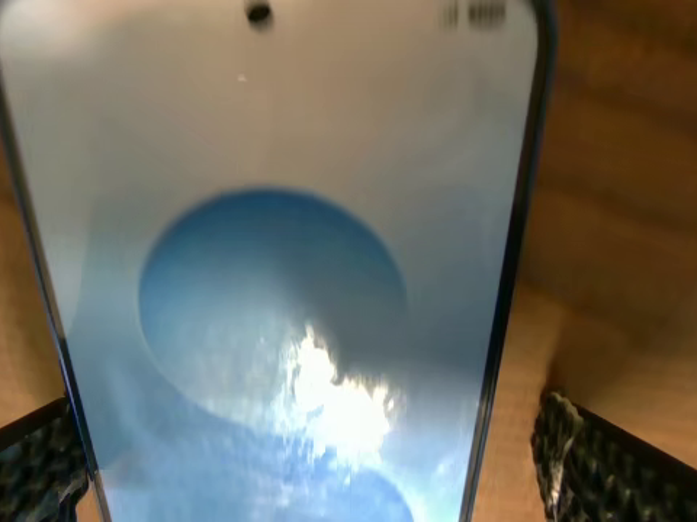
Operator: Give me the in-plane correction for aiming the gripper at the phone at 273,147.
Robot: 5 millimeters to the left, 57 millimeters up
